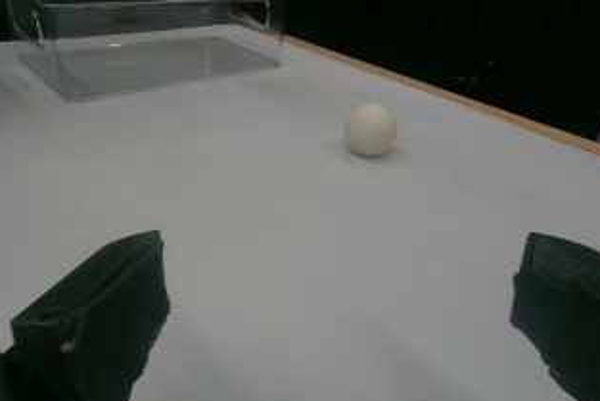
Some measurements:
**Question:** How wide is the loose ball, for grasping purposes (cm)? No need to be exact.
**Answer:** 4

**Question:** Between the tray and the loose ball, which is further from where the shot was taken?
**Answer:** tray

